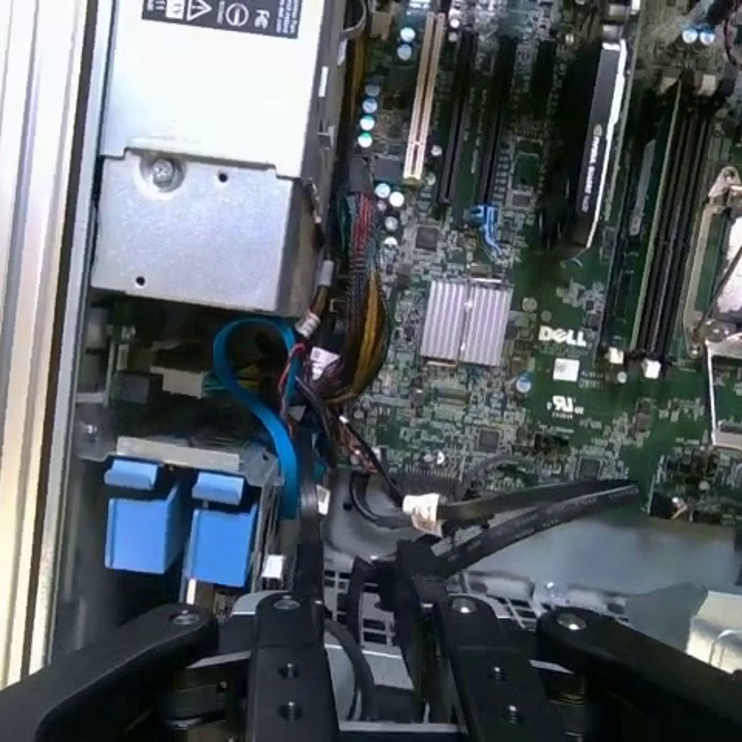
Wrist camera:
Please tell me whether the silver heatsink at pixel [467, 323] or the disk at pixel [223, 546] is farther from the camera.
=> the silver heatsink
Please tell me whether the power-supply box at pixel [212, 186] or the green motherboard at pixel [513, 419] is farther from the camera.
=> the green motherboard
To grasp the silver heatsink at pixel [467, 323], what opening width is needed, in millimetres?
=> 43 mm
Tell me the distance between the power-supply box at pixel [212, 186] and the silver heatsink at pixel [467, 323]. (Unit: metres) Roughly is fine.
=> 0.18 m
